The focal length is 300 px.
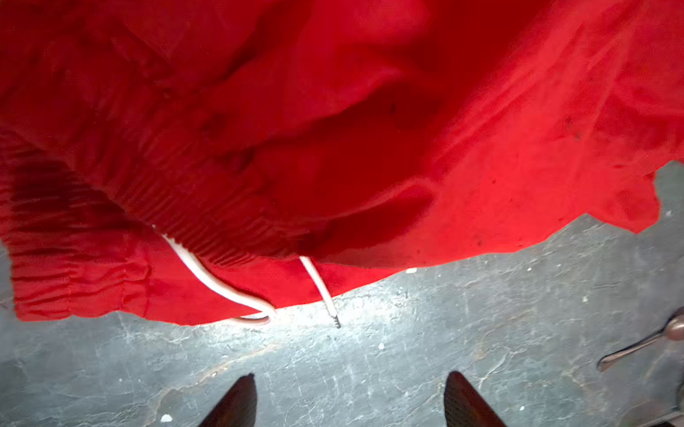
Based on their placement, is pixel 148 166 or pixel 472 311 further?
pixel 472 311

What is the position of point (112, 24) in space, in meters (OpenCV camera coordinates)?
(-0.078, -0.060, 0.105)

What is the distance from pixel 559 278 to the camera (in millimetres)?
284

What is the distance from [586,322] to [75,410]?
0.443 meters

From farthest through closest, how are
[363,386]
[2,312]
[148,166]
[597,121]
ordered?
[363,386] → [597,121] → [2,312] → [148,166]

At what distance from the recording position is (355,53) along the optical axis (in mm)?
119

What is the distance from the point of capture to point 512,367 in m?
0.286

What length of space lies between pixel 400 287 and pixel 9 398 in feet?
0.792

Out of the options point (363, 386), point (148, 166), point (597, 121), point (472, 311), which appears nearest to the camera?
point (148, 166)

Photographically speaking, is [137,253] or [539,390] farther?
[539,390]

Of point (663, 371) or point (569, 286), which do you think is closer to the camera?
point (569, 286)

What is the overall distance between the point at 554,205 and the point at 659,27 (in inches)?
5.00

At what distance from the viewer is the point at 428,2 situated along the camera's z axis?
0.438ft

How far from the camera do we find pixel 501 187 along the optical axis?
0.452ft

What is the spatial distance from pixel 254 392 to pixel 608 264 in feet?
1.227

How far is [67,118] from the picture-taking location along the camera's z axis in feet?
0.321

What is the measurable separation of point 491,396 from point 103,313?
322mm

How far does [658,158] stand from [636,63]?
7.1 centimetres

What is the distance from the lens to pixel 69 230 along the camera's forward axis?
0.415 ft

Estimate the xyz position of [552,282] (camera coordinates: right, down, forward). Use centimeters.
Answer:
(20.7, 6.4, 28.3)

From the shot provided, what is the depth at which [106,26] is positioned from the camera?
0.104 meters

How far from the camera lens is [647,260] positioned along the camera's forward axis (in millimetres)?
324

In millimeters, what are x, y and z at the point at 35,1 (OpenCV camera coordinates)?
(-98, -64, 99)
